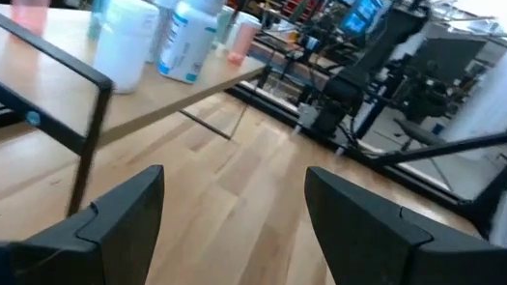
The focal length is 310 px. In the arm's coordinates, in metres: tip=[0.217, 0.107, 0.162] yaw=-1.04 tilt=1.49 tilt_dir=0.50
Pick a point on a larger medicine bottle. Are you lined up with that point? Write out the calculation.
Larger medicine bottle: pixel (187, 45)
Spot straight below the gripper: below the picture
Gap right in the picture: about -0.034 m
Gap up in the picture: about 0.185 m
Picture right, in the arm's axes = (cos(yaw), sin(yaw)) = (cos(-1.04), sin(-1.04)) = (0.506, -0.862)
Picture up, in the arm's axes = (-sin(yaw), cos(yaw)) = (0.862, 0.506)
Move = gap right * picture right + gap up * picture up = -0.034 * (0.506, -0.862) + 0.185 * (0.862, 0.506) = (0.142, 0.123) m
Target = tip + move = (0.217, 0.107) + (0.142, 0.123) = (0.359, 0.230) m
Length of the move = sqrt(0.142^2 + 0.123^2) = 0.188 m
Lined up (within 0.02 m)? 0.188 >= 0.02, so no
